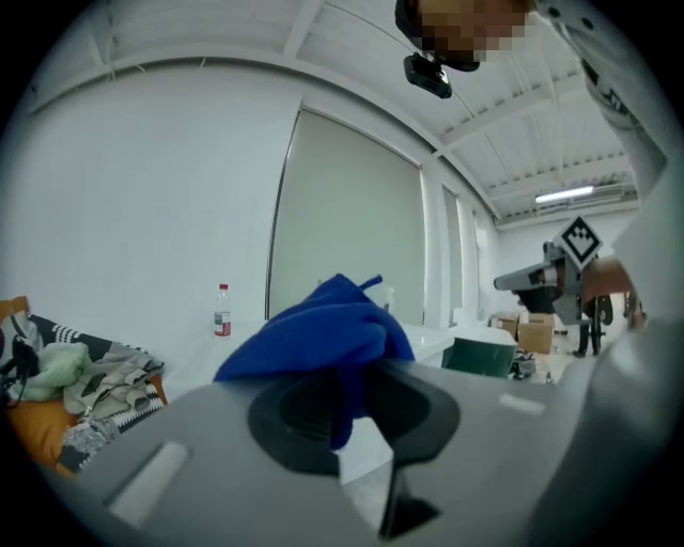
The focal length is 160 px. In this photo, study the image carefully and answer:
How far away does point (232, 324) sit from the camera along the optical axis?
0.658 meters

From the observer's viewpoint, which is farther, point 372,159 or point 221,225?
point 372,159

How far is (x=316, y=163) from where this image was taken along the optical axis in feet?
3.524

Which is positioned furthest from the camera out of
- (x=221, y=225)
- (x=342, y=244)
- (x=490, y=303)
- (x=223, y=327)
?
(x=490, y=303)

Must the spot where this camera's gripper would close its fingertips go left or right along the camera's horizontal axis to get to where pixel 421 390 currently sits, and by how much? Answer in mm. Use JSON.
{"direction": "right", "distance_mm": 24}

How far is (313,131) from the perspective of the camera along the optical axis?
1064 millimetres

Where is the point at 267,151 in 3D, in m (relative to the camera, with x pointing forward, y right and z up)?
(0.750, -0.447, 0.708)

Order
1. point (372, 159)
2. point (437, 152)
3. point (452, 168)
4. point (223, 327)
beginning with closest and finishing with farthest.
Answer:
point (223, 327)
point (372, 159)
point (437, 152)
point (452, 168)

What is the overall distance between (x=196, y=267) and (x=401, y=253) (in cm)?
149.9

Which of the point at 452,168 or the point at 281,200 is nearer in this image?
the point at 281,200

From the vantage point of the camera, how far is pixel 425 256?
165.3 cm

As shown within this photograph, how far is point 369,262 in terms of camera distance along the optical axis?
126.9cm

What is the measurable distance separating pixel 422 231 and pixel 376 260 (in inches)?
30.20

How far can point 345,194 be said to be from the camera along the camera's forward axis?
1185 millimetres

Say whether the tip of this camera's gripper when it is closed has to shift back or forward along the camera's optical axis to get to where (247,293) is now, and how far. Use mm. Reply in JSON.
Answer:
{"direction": "forward", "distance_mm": 586}

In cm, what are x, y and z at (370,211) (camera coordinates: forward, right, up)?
(129.3, 21.4, 52.2)

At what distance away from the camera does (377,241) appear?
4.334 feet

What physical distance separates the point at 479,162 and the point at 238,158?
9.863 feet

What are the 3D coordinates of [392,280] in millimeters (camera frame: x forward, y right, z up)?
(1390, 424, -66)

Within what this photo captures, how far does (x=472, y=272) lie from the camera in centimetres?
203.7

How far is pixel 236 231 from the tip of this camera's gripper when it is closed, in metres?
0.819

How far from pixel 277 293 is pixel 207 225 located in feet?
1.736

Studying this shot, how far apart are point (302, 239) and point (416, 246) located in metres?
1.152

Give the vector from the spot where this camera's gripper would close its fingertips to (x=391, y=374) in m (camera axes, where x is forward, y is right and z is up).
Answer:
(-0.037, 0.016, 0.002)

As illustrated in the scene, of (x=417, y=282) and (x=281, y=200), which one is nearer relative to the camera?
(x=281, y=200)

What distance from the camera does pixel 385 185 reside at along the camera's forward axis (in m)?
1.398

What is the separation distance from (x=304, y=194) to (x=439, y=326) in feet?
5.656
